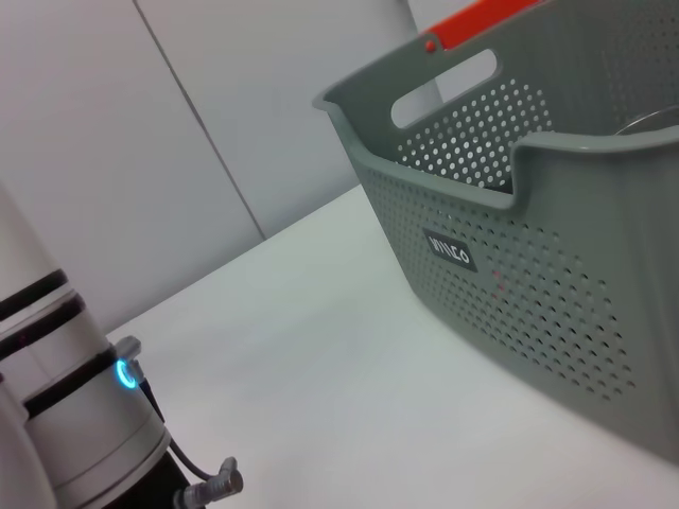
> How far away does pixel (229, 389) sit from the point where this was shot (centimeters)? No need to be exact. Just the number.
57
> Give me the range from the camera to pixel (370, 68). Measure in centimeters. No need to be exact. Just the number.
53
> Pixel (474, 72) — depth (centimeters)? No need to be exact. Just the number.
80
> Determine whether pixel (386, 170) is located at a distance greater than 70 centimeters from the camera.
no
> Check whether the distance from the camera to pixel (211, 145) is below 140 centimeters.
yes
